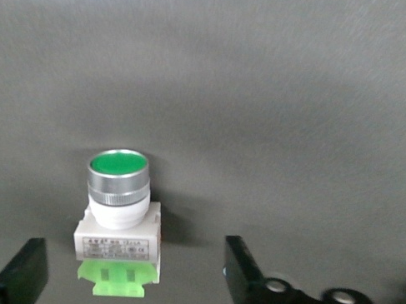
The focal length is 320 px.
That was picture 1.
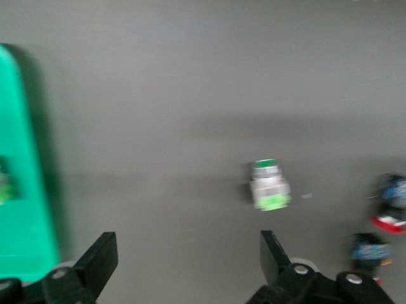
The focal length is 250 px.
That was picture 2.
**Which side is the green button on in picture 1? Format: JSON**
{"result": "left"}

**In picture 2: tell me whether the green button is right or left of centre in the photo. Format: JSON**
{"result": "right"}

